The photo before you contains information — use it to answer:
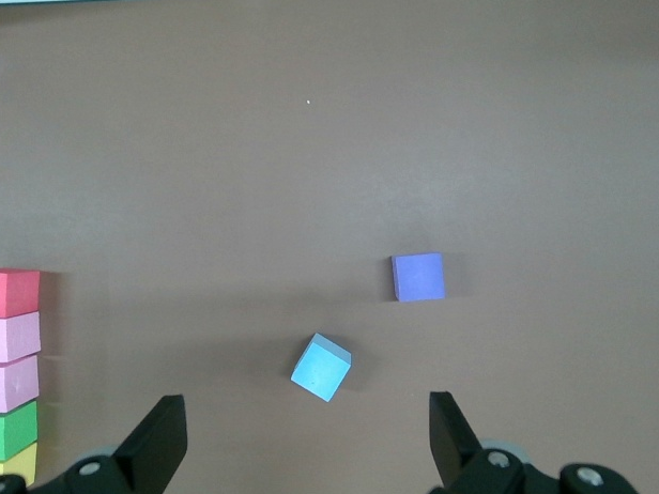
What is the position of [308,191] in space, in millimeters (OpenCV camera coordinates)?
(-30, -80, 604)

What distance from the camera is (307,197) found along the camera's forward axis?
604 mm

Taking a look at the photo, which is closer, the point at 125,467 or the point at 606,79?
the point at 125,467

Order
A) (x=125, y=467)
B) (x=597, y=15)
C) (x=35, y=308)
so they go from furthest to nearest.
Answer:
(x=35, y=308) → (x=597, y=15) → (x=125, y=467)

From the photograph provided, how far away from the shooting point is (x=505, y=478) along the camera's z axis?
3.79 inches

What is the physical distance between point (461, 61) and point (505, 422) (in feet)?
1.732

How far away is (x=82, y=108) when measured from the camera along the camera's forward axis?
619mm

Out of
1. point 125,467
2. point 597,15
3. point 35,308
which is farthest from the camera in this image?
point 35,308

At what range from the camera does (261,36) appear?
60.4 centimetres

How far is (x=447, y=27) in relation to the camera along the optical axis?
23.25 inches

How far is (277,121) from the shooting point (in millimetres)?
604

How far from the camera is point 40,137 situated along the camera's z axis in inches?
24.52

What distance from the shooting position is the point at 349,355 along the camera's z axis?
586mm

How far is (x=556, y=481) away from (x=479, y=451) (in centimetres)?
1.9

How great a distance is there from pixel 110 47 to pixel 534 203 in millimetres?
663

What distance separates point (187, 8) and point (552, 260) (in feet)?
2.123

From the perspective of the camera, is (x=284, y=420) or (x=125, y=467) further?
(x=284, y=420)

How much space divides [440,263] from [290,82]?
0.335 m

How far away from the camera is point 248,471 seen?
61.4 cm

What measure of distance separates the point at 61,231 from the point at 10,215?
0.273ft

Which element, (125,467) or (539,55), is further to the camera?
(539,55)

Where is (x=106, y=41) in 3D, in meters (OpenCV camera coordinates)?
(-0.331, -0.306, 0.616)

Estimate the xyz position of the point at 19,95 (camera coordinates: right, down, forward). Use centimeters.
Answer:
(-46.5, -22.7, 62.4)
